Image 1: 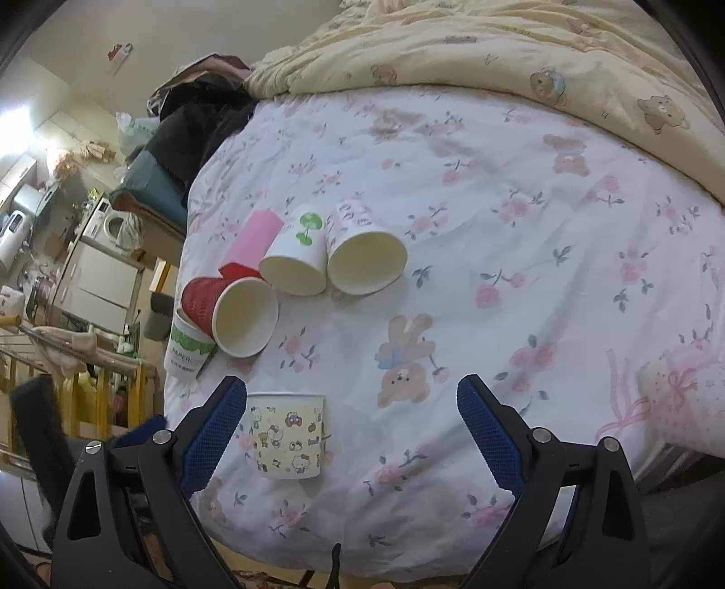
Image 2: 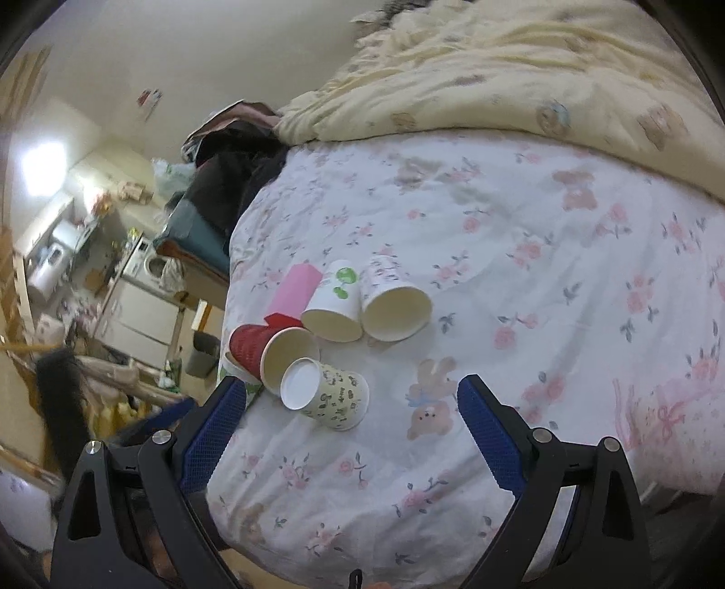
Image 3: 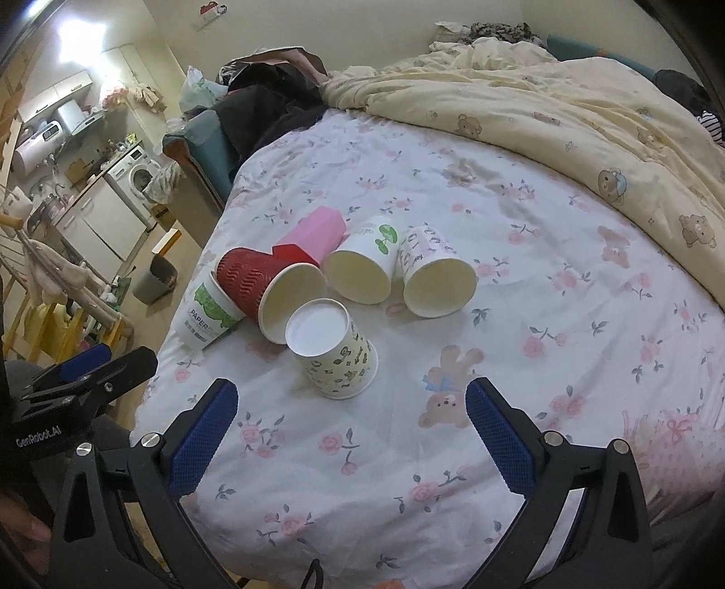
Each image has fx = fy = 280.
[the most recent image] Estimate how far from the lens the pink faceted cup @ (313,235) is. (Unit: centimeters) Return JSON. {"value_cm": 31.7}
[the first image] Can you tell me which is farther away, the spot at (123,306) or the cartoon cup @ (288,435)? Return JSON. {"value": "spot at (123,306)"}
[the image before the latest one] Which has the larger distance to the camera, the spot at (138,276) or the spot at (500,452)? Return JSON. {"value": "spot at (138,276)"}
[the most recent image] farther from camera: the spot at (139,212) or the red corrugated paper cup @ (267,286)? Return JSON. {"value": "spot at (139,212)"}
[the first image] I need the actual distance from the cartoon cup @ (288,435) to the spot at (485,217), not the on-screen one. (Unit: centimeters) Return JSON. {"value_cm": 25.5}
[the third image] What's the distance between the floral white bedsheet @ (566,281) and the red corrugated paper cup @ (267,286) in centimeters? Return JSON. {"value_cm": 30.3}
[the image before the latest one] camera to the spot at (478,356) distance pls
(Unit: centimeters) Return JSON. {"value_cm": 22.9}
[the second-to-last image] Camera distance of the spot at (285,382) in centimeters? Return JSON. {"value_cm": 26.8}
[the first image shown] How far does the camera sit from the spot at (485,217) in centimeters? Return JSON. {"value_cm": 23.2}
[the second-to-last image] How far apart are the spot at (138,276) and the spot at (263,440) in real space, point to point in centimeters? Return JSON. {"value_cm": 278.3}
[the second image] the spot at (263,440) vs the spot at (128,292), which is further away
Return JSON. {"value": "spot at (128,292)"}
